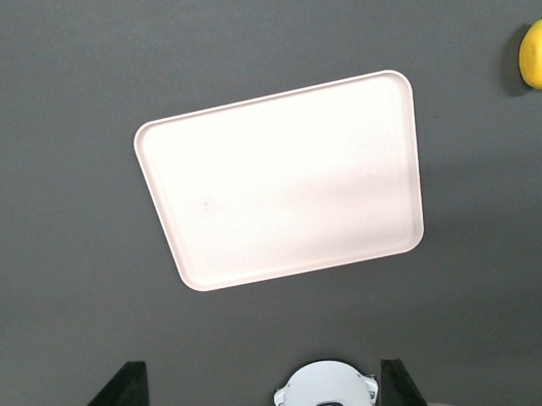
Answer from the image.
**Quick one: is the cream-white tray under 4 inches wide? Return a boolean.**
false

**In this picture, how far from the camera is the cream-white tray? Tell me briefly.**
Approximately 22.3 inches.

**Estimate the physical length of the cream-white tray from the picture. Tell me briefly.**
Estimated 14.8 inches.

